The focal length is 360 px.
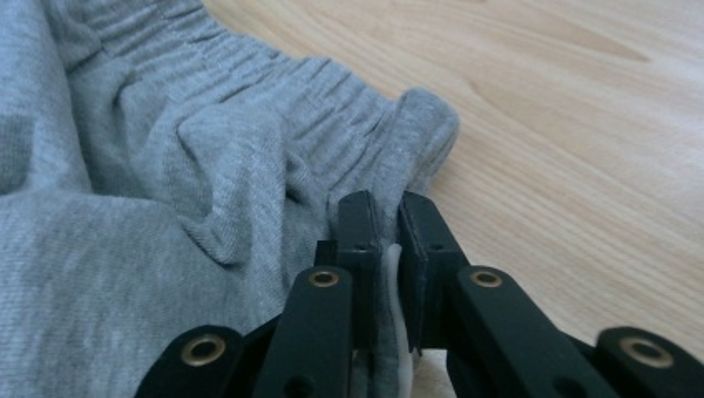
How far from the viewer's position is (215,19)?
165 mm

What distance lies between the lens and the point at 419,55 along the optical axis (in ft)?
0.50

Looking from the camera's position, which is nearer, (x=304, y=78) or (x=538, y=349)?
(x=538, y=349)

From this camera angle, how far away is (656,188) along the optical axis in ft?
0.41

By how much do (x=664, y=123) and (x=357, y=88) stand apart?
11.7 cm

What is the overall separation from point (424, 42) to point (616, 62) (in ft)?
0.26

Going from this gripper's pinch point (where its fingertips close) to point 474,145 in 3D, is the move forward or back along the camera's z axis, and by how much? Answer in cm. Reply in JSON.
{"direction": "forward", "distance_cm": 2.0}

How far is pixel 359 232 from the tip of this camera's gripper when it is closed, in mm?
29

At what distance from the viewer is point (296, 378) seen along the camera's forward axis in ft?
0.15

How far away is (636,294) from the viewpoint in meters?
0.11

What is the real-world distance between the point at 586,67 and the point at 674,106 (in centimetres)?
3.5

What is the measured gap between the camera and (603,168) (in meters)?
0.13

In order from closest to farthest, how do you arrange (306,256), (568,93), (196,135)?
(306,256), (196,135), (568,93)

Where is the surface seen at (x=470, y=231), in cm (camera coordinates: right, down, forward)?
(3.9, 1.1, 11.9)

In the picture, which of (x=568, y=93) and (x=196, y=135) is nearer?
(x=196, y=135)

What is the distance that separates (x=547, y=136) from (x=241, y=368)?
13.0 centimetres

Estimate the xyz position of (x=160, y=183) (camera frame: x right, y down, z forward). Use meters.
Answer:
(-0.061, -0.005, 0.115)

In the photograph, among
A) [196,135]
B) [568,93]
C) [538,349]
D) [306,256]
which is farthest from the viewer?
[568,93]

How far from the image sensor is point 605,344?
5.2 cm

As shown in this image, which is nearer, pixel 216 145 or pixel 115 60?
pixel 216 145

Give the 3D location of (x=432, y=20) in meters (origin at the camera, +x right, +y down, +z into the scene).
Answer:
(0.037, -0.080, 0.162)

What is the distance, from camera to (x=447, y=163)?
0.12m

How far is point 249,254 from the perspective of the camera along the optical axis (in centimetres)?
10.0

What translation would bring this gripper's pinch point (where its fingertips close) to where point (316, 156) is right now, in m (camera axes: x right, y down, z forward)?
(-0.021, -0.021, 0.011)

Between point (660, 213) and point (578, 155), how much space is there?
31 mm

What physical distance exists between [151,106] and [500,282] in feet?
0.44

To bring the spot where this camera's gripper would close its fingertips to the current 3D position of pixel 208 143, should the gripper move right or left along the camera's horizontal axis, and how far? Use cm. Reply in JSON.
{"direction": "left", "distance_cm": 5.5}
